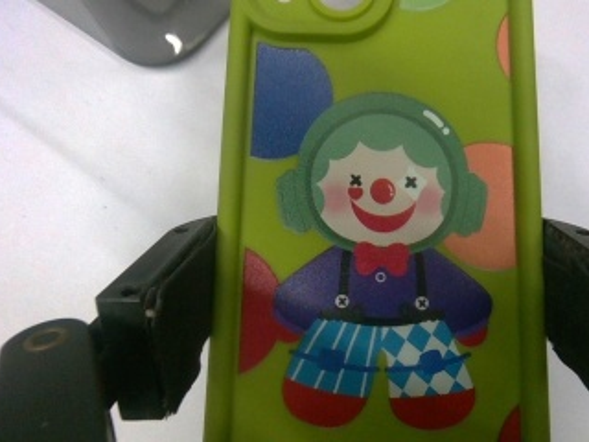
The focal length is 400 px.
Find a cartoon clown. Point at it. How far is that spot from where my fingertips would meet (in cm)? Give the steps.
Where the fingertips would meet: pixel (366, 243), depth ≈ 11.2 cm
Cartoon clown: pixel (381, 304), depth ≈ 8.0 cm
Ahead = object depth − fingertip depth = 8.0 − 11.2 = -3.2 cm
Right of the fingertips ≈ 0.1 cm
Down from the fingertips ≈ 1.0 cm
Straight-line distance = √(ahead² + right² + down²) = √((-3.2)² + 0.1² + 1.0²) = 3.4 cm
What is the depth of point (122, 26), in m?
0.145
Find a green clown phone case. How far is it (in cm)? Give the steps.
Pixel: (376, 341)
Opposite edges: (219, 221), (540, 221)
Size in pixels = 540 − 219 = 321 px
Physical size ≈ 6.6 cm
Distance = focal length × physical size ÷ size in pixels = 400 × 6.6 ÷ 321 = 8.2 cm
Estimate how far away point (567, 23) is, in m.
0.163
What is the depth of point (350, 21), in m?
0.087
